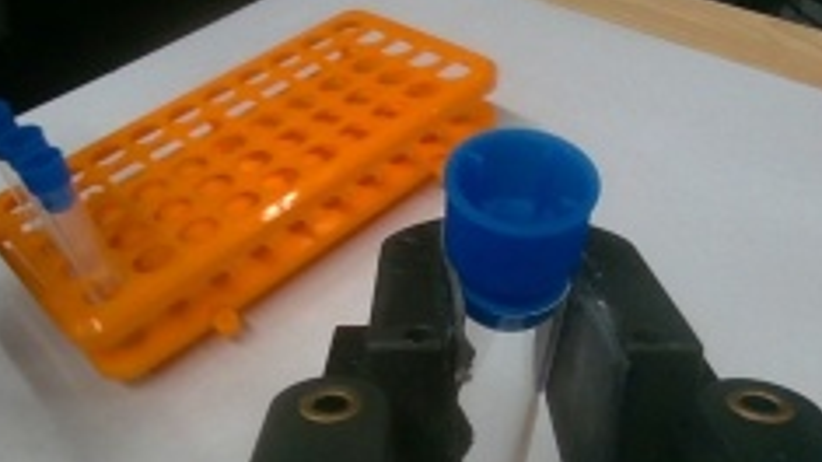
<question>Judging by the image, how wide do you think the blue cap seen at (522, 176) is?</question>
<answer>0.5 inches.</answer>
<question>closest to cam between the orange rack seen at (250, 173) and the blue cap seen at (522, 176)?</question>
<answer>The blue cap.</answer>
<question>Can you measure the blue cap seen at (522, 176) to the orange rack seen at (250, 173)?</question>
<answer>11.6 inches.</answer>
